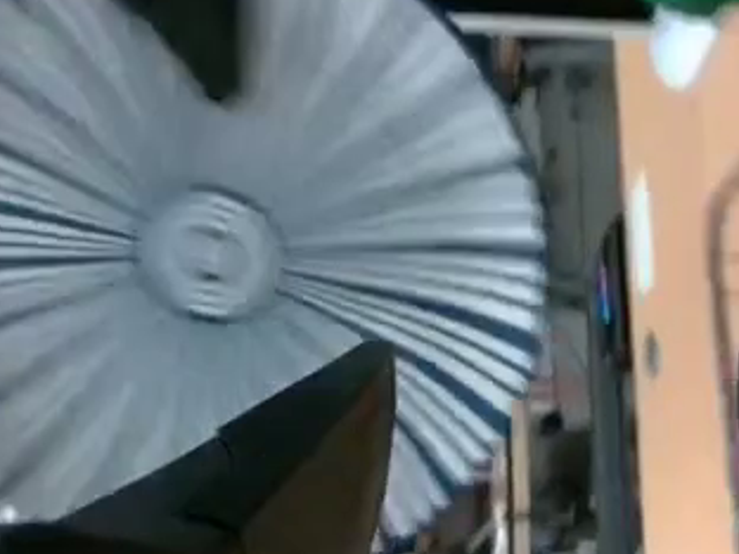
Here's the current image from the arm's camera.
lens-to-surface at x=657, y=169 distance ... 112.2 cm
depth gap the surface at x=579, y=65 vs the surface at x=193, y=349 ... 330.0 cm
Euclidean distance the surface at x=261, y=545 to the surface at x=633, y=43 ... 134.3 cm
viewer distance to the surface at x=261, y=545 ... 6.4 cm
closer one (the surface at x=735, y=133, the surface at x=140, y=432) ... The surface at x=140, y=432
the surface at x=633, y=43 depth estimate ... 125.2 cm
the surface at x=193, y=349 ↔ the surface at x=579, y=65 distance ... 362.4 cm
